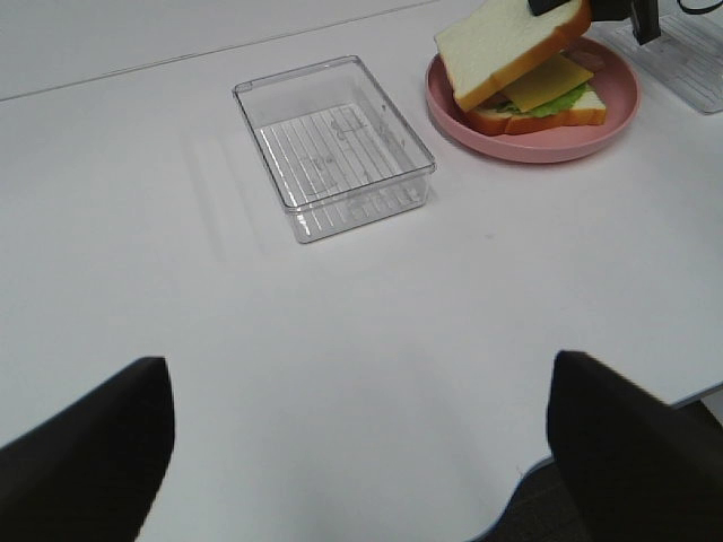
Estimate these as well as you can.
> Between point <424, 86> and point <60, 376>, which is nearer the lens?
point <60, 376>
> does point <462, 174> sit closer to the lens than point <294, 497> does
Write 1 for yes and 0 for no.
0
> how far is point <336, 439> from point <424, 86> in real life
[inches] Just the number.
16.0
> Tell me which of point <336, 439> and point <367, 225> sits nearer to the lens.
point <336, 439>
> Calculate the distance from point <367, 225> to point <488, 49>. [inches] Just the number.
8.0
